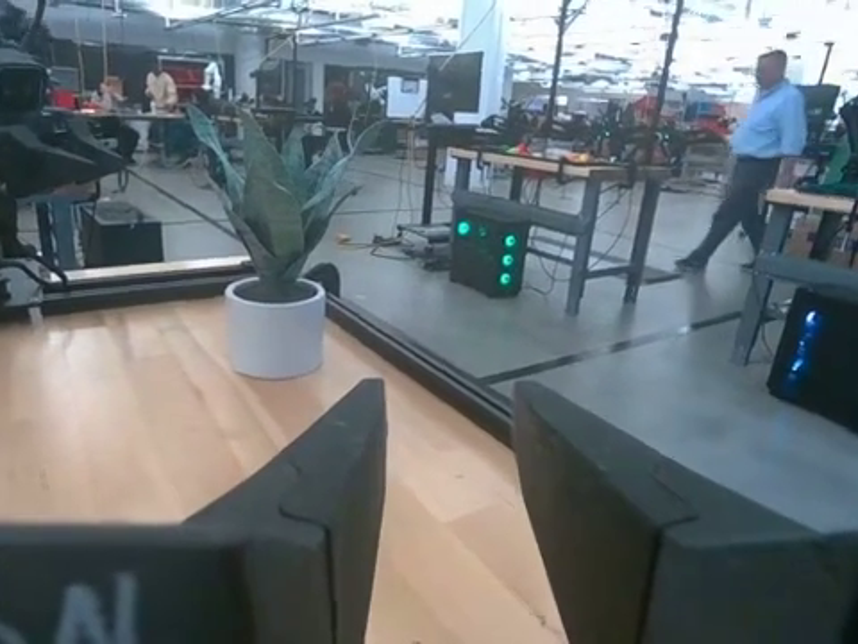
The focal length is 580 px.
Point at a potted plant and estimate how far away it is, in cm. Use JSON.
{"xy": [281, 197], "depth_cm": 47.1}
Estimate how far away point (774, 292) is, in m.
2.671
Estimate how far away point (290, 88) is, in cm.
419.9
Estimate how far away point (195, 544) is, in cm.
3.5
